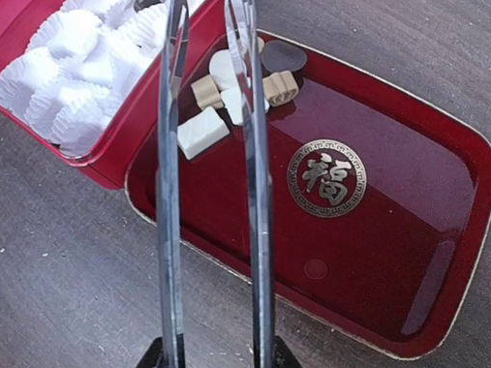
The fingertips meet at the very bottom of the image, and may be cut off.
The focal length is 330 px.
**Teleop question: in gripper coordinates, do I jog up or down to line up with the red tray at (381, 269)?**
down

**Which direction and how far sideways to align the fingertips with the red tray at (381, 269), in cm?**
right: 10.8 centimeters

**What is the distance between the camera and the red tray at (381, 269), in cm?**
18.9 centimeters

